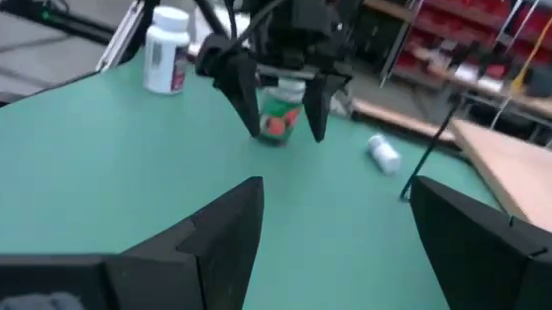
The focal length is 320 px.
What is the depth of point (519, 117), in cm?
288.6
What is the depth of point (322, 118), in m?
0.365
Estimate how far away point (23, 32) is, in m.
2.386
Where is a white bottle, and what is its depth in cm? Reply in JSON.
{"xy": [166, 34], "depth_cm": 48.9}
